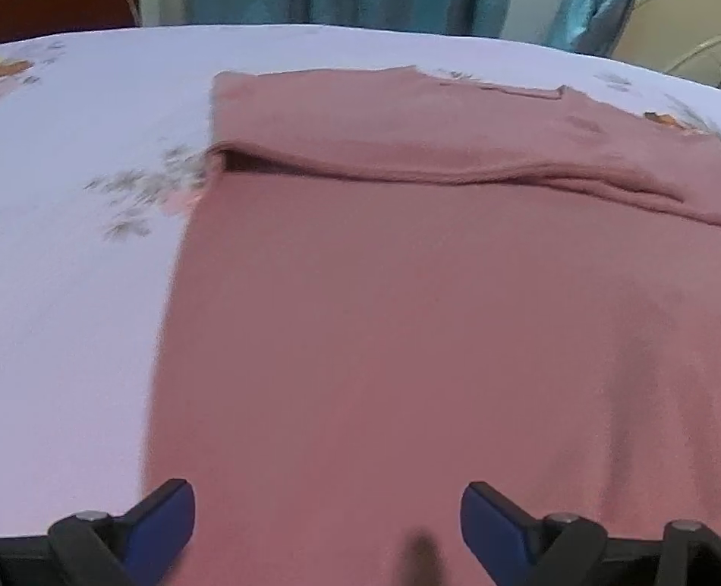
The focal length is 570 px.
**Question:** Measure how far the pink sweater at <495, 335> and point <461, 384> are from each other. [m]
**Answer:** About 0.038 meters

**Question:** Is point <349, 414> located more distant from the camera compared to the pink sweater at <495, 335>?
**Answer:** No

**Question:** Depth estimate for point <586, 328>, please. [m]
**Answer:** About 0.266 meters

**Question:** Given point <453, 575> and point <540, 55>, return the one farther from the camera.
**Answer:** Point <540, 55>

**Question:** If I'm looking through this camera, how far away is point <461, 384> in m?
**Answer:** About 0.229 meters

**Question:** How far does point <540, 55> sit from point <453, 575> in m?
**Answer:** About 0.703 meters

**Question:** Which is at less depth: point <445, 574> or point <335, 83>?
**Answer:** Point <445, 574>

